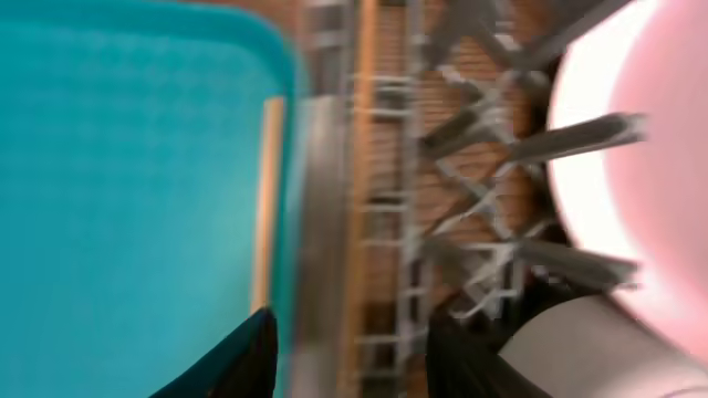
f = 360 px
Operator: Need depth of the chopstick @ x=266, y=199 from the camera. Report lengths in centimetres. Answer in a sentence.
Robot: The z-distance from the camera to the chopstick @ x=266, y=199 is 20.3 centimeters.
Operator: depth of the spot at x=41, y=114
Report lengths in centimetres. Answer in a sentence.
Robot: From the viewpoint of this photo, the spot at x=41, y=114 is 19.9 centimeters away.
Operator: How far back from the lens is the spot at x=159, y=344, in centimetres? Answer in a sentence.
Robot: Seen from the camera, the spot at x=159, y=344 lies at a depth of 20.1 centimeters.
